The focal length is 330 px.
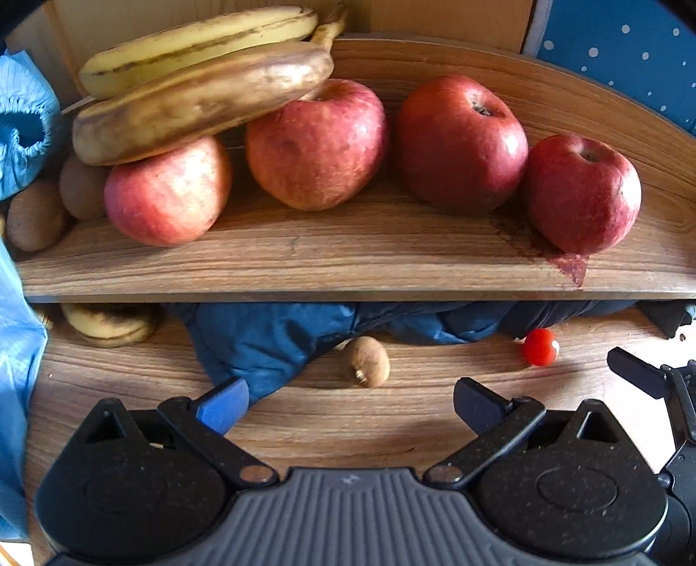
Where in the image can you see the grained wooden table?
[391, 422]

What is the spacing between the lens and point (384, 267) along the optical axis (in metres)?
0.144

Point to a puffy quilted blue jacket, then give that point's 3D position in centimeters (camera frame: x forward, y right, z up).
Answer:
(270, 343), at (16.3, -4.2, -2.2)

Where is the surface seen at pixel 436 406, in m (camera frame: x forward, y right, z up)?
(0.181, 0.051, -0.063)

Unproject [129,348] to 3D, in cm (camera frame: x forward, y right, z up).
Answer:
(19.5, -16.4, -3.5)

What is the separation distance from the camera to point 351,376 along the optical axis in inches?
6.79

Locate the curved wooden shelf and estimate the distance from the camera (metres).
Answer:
(357,265), 0.145 metres

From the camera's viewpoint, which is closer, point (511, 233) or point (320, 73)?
point (320, 73)

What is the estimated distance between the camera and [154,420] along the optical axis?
0.079 meters

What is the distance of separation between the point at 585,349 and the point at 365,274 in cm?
18.0

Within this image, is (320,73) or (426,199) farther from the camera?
(426,199)

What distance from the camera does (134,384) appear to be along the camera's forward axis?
0.603ft

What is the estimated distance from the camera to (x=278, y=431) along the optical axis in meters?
0.175

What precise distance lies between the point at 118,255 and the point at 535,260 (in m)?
0.231

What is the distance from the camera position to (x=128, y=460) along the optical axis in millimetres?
54

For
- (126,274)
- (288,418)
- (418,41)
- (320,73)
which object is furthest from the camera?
(288,418)

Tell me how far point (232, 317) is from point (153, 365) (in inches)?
3.60

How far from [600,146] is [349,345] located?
0.174 metres

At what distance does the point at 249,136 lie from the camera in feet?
0.400

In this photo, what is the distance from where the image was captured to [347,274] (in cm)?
14.3

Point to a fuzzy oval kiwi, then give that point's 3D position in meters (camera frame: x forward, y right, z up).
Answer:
[366, 361], at (0.170, 0.008, -0.032)
